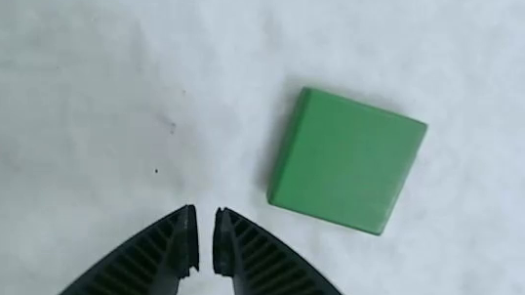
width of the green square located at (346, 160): 37 mm.
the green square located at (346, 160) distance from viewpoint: 126 mm.
